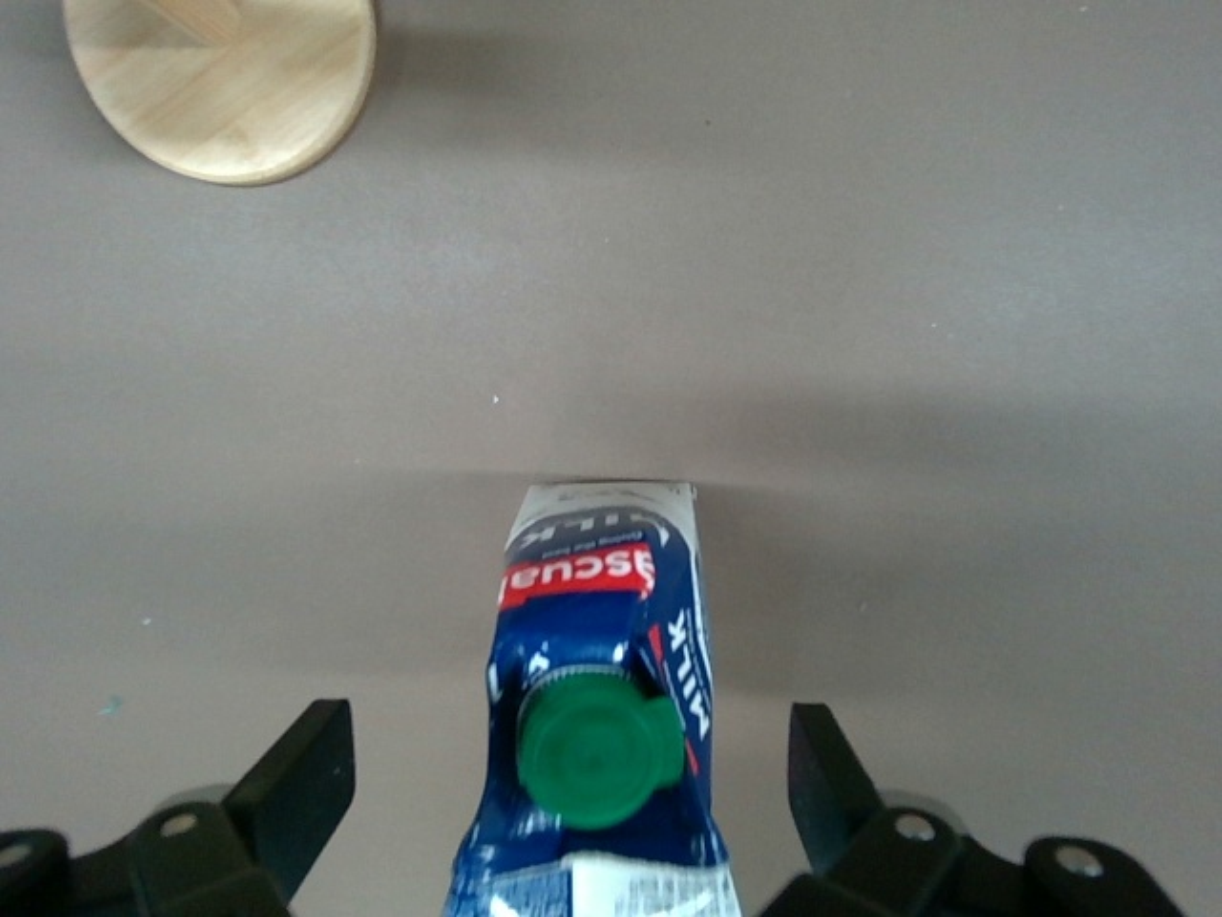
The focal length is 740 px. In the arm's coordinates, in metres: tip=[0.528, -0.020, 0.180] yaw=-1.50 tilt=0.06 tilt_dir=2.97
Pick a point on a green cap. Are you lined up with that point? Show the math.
Green cap: pixel (600, 746)
Where the gripper would land: (570, 746)
Error right in the picture ≈ 0.006 m
Error up in the picture ≈ 0.005 m
Picture right, in the arm's axes = (cos(yaw), sin(yaw)) = (cos(-1.50), sin(-1.50)) = (0.071, -0.997)
Picture up, in the arm's axes = (-sin(yaw), cos(yaw)) = (0.997, 0.071)
Move = error right × picture right + error up × picture up = 0.006 × (0.071, -0.997) + 0.005 × (0.997, 0.071) = (0.005, -0.006) m
New position = tip + move = (0.528, -0.020) + (0.005, -0.006) = (0.533, -0.026) m
Distance to move = √(0.005² + (-0.006)²) = 0.008 m
Lined up (within 0.02 m)? 0.008 < 0.02, so yes
